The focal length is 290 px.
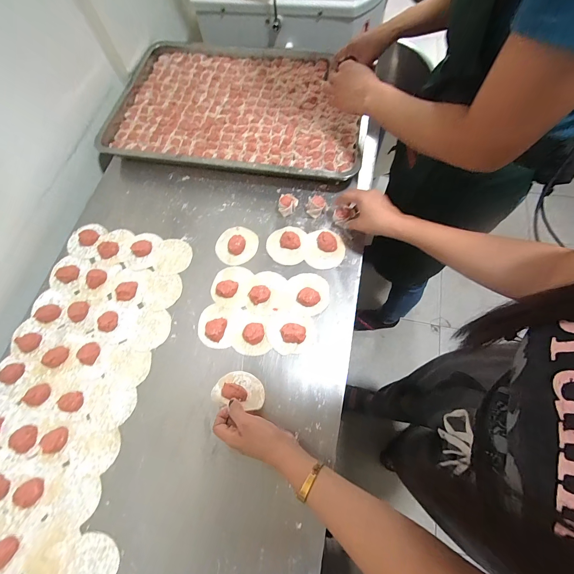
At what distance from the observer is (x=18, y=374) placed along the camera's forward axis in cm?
50.2

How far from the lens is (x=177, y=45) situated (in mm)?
765

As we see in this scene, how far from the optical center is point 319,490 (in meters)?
0.32

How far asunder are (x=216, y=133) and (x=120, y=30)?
0.33 metres

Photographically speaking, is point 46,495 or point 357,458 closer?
point 46,495

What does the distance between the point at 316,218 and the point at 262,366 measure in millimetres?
304

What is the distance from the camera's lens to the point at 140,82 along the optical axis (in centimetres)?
73.1

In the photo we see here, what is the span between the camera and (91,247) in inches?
23.24

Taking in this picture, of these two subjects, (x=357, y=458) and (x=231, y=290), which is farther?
(x=357, y=458)

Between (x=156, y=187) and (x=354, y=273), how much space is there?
1.541ft

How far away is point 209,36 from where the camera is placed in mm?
860

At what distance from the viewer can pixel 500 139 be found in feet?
1.17

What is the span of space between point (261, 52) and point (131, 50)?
313 millimetres

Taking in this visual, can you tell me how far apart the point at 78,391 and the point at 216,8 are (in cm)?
98.6

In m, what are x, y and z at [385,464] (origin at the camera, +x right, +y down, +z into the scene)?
(0.356, 0.643, 1.054)

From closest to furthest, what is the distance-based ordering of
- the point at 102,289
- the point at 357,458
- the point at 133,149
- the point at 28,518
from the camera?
the point at 28,518
the point at 102,289
the point at 133,149
the point at 357,458

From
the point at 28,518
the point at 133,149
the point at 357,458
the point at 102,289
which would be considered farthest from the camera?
the point at 357,458

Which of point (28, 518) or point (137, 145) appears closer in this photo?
point (28, 518)

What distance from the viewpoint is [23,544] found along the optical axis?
1.332 feet

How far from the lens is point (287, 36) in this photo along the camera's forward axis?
32.40 inches

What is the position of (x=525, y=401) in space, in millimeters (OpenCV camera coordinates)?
(170, 82, 207)

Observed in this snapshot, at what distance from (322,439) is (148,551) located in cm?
28.1

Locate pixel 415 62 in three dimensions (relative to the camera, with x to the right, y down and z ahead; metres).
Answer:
(0.501, -0.872, 1.132)
